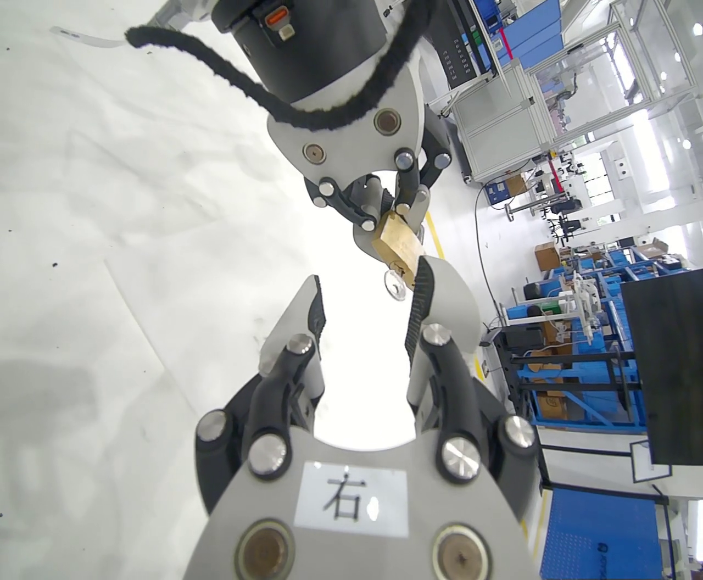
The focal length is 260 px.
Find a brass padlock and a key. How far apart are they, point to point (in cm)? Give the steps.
Brass padlock: pixel (399, 246), depth: about 15.7 cm
Key: pixel (394, 288), depth: about 37.8 cm
Gap in the image plane: about 4.3 cm
Depth gap = 37.8 - 15.7 = 22.1 cm
Total distance = sqrt(gap in the image plane^2 + depth gap^2) = sqrt(4.3^2 + 22.1^2) = 22.5 cm
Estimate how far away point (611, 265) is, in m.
4.58
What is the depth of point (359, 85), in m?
0.10
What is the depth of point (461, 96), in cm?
292.3
